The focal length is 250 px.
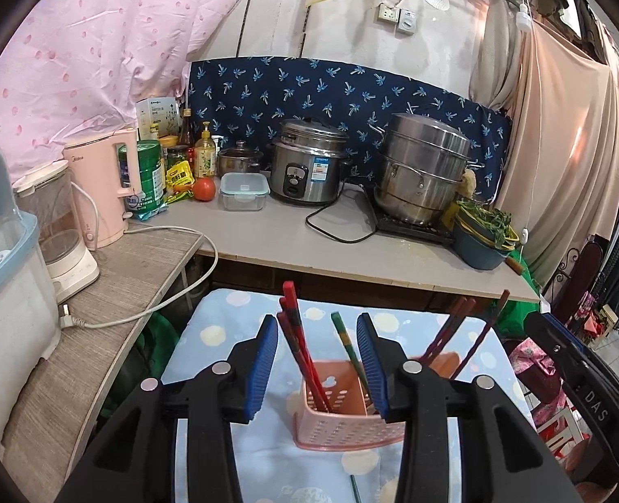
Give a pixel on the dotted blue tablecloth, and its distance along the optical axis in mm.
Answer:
(218,336), 402 mm

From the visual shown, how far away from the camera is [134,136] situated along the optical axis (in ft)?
1.29

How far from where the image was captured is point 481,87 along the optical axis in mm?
777

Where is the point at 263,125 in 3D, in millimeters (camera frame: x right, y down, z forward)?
(-197, -532, 955)

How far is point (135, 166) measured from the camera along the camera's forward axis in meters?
0.43

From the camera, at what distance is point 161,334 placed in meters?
0.56

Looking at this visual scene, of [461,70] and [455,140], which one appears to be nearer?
[455,140]

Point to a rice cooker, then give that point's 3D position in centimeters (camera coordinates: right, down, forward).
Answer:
(309, 169), at (0.0, -24.8, 73.2)

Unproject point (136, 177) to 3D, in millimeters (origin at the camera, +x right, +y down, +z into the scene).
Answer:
(-387, -165, 444)

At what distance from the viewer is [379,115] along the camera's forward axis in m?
0.87

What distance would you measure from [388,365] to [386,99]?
103.1 centimetres

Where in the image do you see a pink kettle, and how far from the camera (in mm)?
(108,186), 402 mm

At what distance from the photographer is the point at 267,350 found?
0.324 feet

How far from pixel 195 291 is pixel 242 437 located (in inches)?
18.63

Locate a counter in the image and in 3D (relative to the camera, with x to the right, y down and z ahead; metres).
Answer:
(283, 243), at (-0.064, -0.021, 0.615)

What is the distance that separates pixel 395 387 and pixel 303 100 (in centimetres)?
102.9

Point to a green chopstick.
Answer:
(348, 348)

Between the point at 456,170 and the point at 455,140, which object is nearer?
the point at 455,140

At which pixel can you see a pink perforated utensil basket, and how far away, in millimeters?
(348, 428), 206 millimeters

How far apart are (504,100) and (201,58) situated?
1.40m

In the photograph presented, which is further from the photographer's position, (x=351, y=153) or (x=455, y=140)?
(x=351, y=153)

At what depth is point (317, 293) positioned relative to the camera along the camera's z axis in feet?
2.14

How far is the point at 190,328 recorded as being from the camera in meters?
0.41
